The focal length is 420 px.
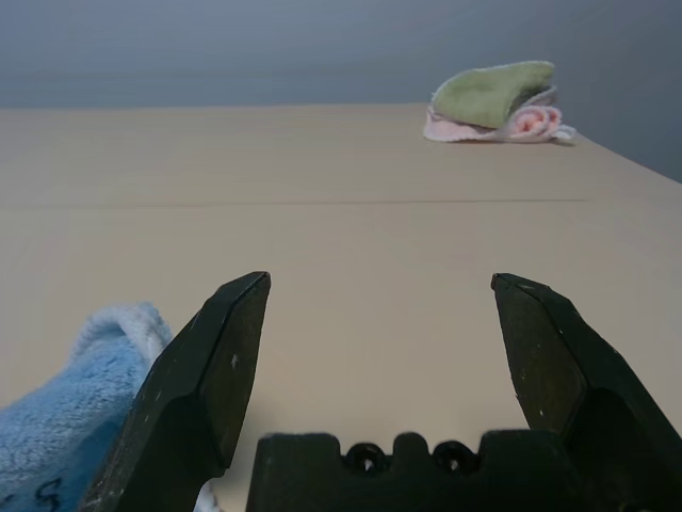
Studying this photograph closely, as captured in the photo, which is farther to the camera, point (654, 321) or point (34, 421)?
point (654, 321)

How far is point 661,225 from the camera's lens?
37.8 cm

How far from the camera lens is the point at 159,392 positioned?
0.078 meters

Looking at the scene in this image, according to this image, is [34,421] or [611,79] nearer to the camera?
[34,421]

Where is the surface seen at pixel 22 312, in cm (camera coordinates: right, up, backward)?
(-20.7, -3.9, -27.7)

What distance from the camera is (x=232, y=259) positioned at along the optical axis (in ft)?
1.101

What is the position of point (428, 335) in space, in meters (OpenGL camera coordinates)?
(0.056, -0.048, -0.249)

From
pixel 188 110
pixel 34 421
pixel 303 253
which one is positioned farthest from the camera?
pixel 188 110

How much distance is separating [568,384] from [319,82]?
3.253ft

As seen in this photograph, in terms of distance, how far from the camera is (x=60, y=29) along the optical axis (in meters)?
0.918

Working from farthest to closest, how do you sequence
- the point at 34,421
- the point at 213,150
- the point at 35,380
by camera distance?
the point at 213,150, the point at 35,380, the point at 34,421

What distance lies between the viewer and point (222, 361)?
0.299 feet

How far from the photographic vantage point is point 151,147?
2.177ft

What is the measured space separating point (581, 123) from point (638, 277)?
3.141 ft

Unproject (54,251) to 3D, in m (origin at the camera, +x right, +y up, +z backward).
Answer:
(-0.238, 0.002, -0.356)

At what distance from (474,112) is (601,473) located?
65.2cm

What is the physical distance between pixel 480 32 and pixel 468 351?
0.920 meters

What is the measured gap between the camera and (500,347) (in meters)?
0.239

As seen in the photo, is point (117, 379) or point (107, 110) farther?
point (107, 110)

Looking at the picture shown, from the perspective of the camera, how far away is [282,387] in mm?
214

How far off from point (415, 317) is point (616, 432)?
0.190 metres

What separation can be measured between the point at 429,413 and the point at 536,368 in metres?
0.110

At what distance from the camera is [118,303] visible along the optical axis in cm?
28.4
